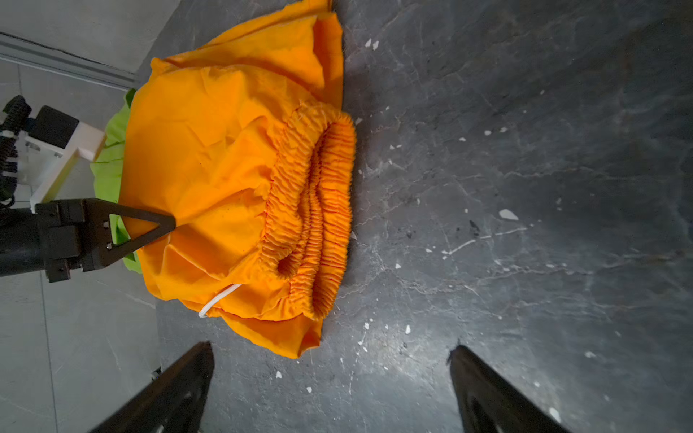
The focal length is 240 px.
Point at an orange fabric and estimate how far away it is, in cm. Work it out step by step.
Position in the image: (242, 139)
Edges: (228, 324), (245, 23)
Span in pixels = √((245 − 228)² + (324 − 23)²) = 301 px
Physical span ≈ 28.9 cm
Distance from the camera = focal length × physical span / span in pixels = 240 × 28.9 / 301 = 23.0 cm
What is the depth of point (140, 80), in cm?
54.8
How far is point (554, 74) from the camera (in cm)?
12.4
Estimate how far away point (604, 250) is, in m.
0.118
